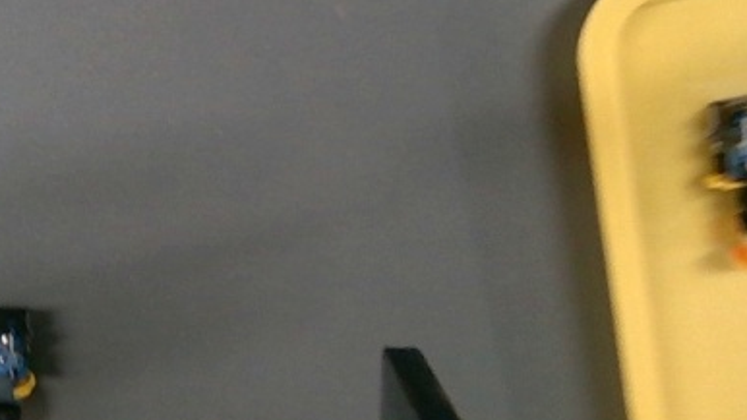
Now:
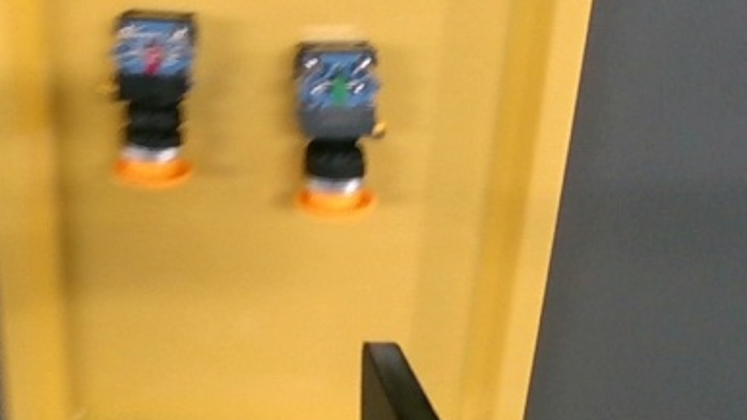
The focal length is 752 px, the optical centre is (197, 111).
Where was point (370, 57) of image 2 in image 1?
out of view
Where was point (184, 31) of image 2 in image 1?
out of view
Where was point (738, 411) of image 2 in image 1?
out of view
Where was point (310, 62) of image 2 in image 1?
out of view
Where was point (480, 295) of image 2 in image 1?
out of view
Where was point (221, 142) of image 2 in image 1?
out of view
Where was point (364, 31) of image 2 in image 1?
out of view
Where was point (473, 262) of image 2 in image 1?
out of view
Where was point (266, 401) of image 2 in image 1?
out of view
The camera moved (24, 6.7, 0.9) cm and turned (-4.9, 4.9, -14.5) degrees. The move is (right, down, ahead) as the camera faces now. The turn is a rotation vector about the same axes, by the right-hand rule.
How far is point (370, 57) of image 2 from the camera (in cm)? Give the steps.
Same point in image 1: out of view, so can't triangulate
Depth ≈ 32.8 cm
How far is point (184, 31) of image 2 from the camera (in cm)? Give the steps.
Same point in image 1: out of view, so can't triangulate
Depth ≈ 32.4 cm
